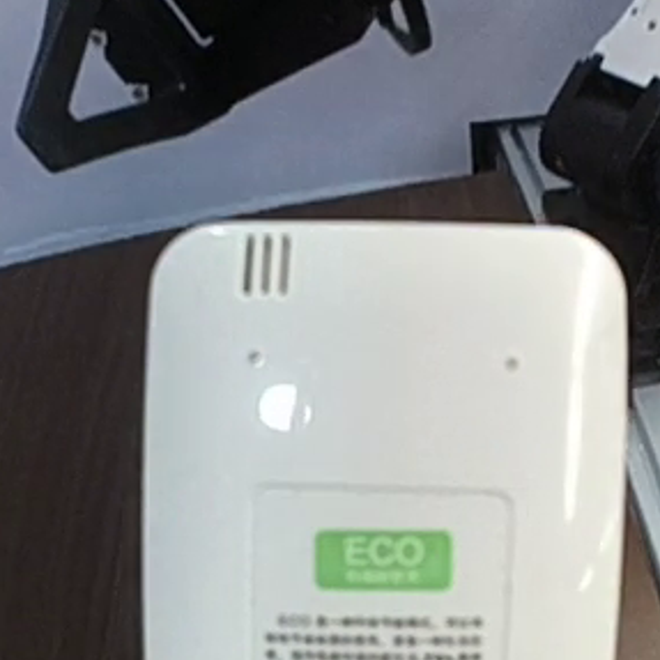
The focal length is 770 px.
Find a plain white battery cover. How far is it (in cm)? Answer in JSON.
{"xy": [385, 410], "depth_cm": 8.3}
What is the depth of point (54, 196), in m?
0.676
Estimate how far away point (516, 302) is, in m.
0.083
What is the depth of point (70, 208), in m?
0.688
